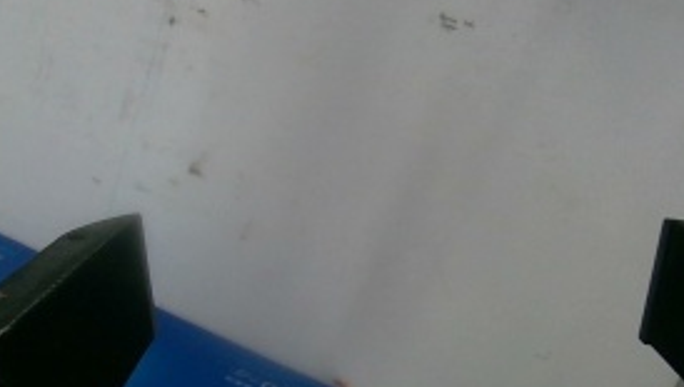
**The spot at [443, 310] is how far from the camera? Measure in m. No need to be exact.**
0.26 m

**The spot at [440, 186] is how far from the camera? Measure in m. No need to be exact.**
0.26 m

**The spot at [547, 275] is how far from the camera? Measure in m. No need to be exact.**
0.25 m

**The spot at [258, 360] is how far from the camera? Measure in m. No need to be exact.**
0.28 m

